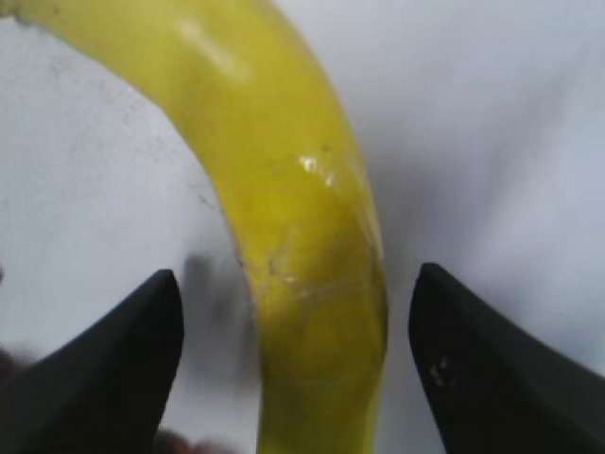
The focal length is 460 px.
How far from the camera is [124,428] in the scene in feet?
0.276

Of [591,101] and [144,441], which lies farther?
[591,101]

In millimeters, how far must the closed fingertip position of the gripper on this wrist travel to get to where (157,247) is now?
43

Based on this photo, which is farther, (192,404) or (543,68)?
(192,404)

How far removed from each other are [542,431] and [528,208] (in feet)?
0.261

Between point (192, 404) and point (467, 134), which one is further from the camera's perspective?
point (192, 404)

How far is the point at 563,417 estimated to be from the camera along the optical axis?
6.1 centimetres

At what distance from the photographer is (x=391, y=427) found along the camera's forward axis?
149 millimetres

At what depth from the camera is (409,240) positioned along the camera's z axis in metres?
0.131

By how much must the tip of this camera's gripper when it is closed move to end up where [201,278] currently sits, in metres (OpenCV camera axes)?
(-0.028, -0.006, 0.012)

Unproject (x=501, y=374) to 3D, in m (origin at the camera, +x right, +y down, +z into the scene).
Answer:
(0.032, 0.026, 0.075)

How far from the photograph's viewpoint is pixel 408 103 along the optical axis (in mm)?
120

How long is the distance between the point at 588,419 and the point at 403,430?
0.327 ft

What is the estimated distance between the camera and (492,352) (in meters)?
0.080

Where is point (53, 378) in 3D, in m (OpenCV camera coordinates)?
(-0.039, 0.026, 0.073)

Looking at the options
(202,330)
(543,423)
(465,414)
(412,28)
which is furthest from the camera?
(202,330)

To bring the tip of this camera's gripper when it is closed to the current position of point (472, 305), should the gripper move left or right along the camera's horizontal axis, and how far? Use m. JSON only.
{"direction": "right", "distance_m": 0.036}

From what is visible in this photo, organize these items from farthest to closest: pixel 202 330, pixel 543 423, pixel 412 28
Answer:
pixel 202 330
pixel 412 28
pixel 543 423

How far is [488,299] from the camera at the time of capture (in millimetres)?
138

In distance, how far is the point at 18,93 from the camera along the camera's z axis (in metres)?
0.116

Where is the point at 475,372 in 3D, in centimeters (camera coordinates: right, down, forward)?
(3.1, 3.0, 8.5)

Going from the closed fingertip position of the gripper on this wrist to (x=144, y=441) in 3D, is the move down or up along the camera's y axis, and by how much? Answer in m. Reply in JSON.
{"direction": "down", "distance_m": 0.022}

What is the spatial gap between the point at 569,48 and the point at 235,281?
10.8 cm

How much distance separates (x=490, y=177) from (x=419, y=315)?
4.3 cm

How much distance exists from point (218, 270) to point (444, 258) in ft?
0.213

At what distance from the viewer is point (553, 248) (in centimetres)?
13.4

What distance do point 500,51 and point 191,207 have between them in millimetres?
89
